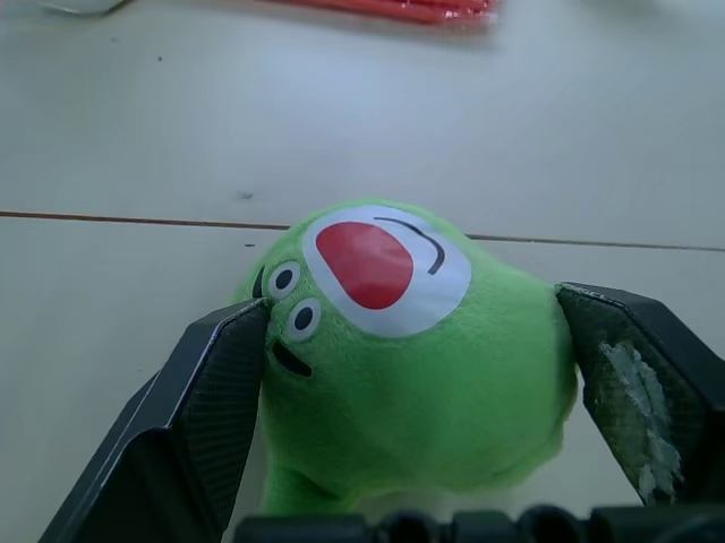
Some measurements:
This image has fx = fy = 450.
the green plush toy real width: 6.6 cm.
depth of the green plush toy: 8.4 cm.
